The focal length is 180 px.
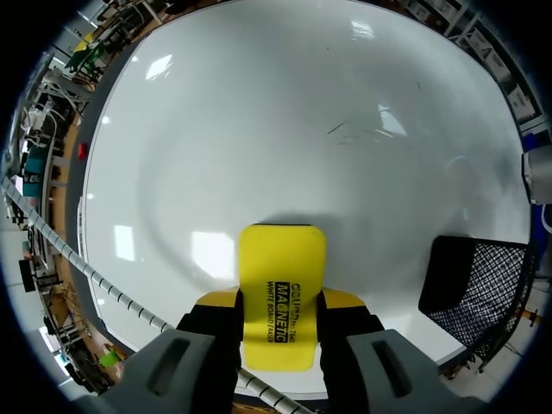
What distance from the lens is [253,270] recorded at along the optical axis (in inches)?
3.63

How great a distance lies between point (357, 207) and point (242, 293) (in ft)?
0.311

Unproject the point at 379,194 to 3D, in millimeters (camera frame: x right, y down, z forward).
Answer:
(74, -12, 121)

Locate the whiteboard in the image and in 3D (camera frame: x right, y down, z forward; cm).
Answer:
[260,129], at (-1.6, -6.3, 13.0)

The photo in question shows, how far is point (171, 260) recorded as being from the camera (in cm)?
13.3

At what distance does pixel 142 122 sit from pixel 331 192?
0.688 ft

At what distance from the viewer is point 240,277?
0.092m

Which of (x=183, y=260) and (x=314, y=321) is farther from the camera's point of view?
(x=183, y=260)

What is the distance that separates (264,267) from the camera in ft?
0.302

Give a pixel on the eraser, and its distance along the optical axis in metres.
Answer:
(284, 285), 0.091 metres

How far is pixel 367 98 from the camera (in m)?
0.123

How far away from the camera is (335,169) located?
0.124 meters

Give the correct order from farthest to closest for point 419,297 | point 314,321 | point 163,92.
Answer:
1. point 163,92
2. point 419,297
3. point 314,321

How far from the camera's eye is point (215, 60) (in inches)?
5.38

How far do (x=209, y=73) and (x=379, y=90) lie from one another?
6.58 inches

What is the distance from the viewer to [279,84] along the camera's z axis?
0.129 metres

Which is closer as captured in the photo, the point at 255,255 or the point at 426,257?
the point at 255,255

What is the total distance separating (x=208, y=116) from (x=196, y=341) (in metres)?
0.159

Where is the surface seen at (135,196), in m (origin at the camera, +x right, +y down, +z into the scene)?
(-0.144, -0.015, 0.139)
